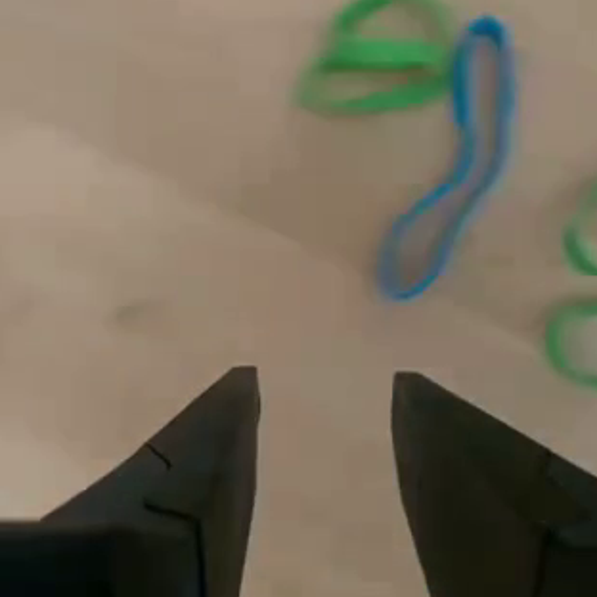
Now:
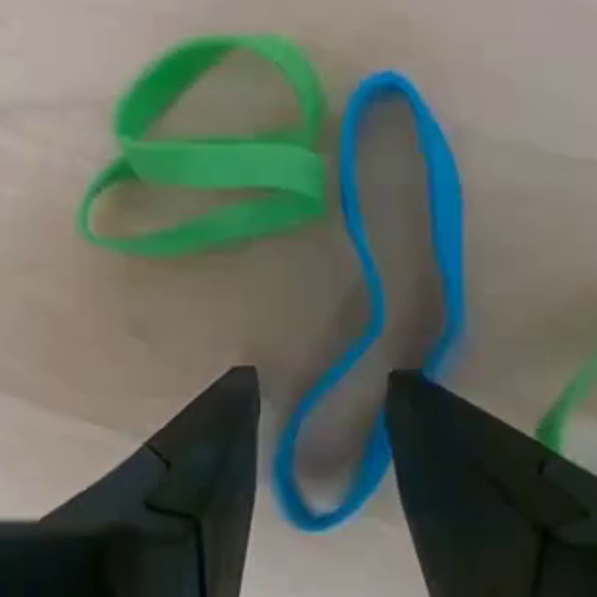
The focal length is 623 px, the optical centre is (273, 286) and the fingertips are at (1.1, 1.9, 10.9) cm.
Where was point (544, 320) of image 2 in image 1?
[563, 170]
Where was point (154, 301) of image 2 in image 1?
[336, 145]
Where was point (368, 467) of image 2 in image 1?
[439, 262]
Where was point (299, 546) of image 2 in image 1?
[385, 316]
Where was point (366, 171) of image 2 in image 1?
[466, 75]
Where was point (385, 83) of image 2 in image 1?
[484, 23]
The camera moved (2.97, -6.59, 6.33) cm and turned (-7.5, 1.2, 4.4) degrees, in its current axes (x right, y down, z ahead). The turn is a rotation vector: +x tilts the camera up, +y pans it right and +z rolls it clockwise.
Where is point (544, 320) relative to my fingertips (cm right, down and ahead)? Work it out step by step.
In image 1: (563, 170)
Lens distortion: small
With the camera's turn undone = (563, 170) rotated by (7.5, -1.2, -4.4) degrees = (544, 62)
Parallax in y = 62 - 320 = -258 px
Pixels from centre = 62 - 286 = -224 px
Depth = (focal length · move down - pixels from centre · move ahead) / parallax = (623 · (-6.59) - (-224) · 6.33) / (-258) = (-4105.57 - (-1417.92)) / (-258) = -2687.65 / (-258) = 10.4 cm
Right of the camera = (x - centre x) · depth / focal length = (544 - 273) · 10.4 / 623 = 4.5 cm
Down from the camera = (y - centre y) · depth / focal length = (320 - 286) · 10.4 / 623 = 0.6 cm
From the fingertips = (right, down, depth) - fingertips = (4.5, 0.6, 10.4) - (1.1, 1.9, 10.9) = (3.4, -1.3, -0.5) cm
Between the fingers? maybe
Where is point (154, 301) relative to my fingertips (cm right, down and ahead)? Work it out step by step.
In image 1: (336, 145)
Lens distortion: small
With the camera's turn undone = (336, 145) rotated by (7.5, -1.2, -4.4) degrees = (310, 52)
Parallax in y = 52 - 301 = -249 px
Pixels from centre = 52 - 286 = -234 px
Depth = (focal length · move down - pixels from centre · move ahead) / parallax = (623 · (-6.59) - (-234) · 6.33) / (-249) = (-4105.57 - (-1481.22)) / (-249) = -2624.35 / (-249) = 10.5 cm
Right of the camera = (x - centre x) · depth / focal length = (154 - 273) · 10.5 / 623 = -2.0 cm
Down from the camera = (y - centre y) · depth / focal length = (301 - 286) · 10.5 / 623 = 0.3 cm
From the fingertips = (right, down, depth) - fingertips = (-2.0, 0.3, 10.5) - (1.1, 1.9, 10.9) = (-3.1, -1.6, -0.4) cm
Between the fingers? maybe
